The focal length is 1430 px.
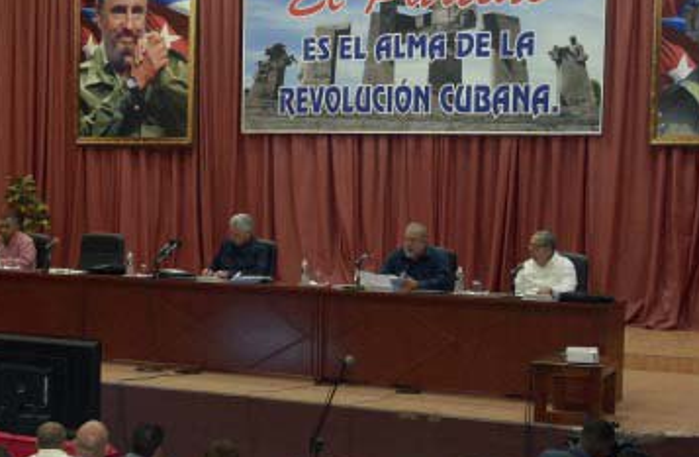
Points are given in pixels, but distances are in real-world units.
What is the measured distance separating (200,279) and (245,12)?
191 inches

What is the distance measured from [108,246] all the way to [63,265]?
4086 mm

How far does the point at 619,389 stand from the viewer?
8649 millimetres

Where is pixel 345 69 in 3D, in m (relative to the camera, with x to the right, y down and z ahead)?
(-0.04, -1.46, 13.27)

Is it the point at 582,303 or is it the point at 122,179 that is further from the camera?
the point at 122,179

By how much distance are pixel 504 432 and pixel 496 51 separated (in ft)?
17.6

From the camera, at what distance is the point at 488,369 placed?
8.78 meters

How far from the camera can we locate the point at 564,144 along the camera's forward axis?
12552mm

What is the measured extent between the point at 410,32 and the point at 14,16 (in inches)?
184

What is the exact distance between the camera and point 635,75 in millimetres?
12246

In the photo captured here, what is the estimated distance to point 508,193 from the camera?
12743 mm

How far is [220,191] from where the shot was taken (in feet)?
46.1

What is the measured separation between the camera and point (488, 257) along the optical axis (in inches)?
506

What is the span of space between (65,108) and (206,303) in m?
5.97

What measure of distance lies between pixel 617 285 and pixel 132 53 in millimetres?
5407

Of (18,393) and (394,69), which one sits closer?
(18,393)

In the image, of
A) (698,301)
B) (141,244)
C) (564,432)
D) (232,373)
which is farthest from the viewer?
(141,244)

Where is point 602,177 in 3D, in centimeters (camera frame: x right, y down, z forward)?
(214, -43, 1239)

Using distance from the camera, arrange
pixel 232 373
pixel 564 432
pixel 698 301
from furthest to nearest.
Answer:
pixel 698 301 → pixel 232 373 → pixel 564 432

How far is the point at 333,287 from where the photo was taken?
926 centimetres

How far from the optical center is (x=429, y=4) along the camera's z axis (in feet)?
42.3

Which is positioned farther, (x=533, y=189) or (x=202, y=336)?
(x=533, y=189)

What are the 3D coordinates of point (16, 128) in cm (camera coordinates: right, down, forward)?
(-355, -107, 1511)
